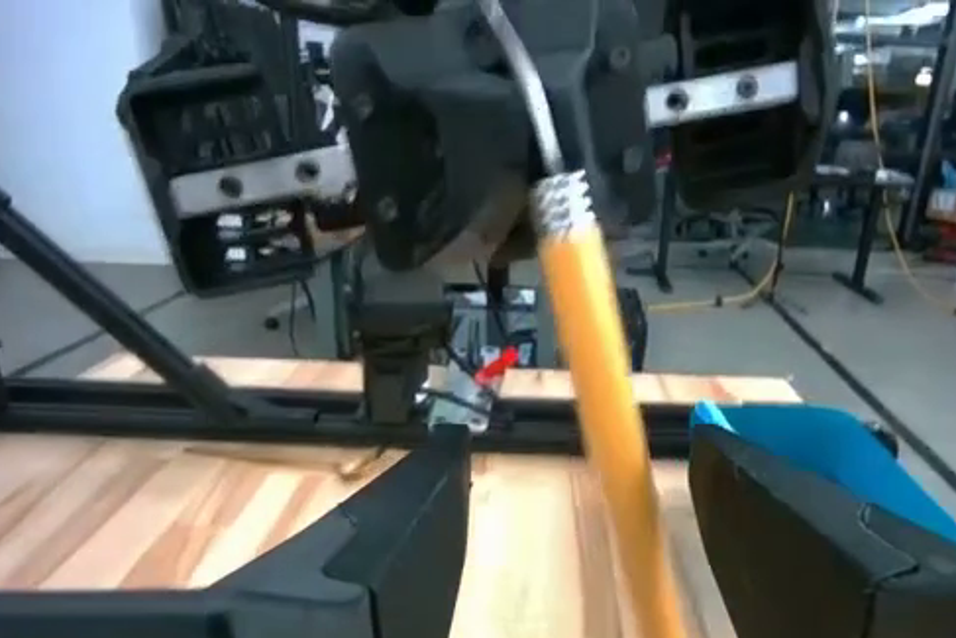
Vertical direction from the gripper axis to the orange handle at pixel (595, 393) in wrist view: up
